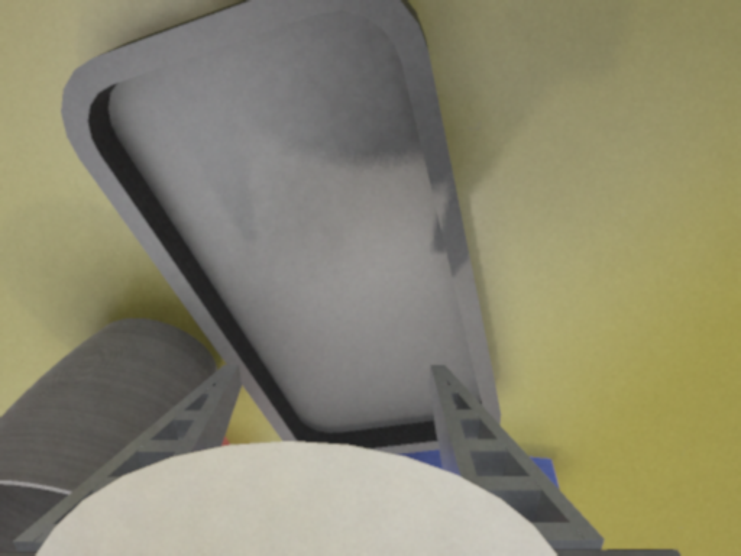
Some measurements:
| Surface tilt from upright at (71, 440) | 2° |
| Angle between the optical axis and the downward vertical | 38° |
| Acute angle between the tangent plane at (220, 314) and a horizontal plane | 88° |
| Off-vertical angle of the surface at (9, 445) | 2° |
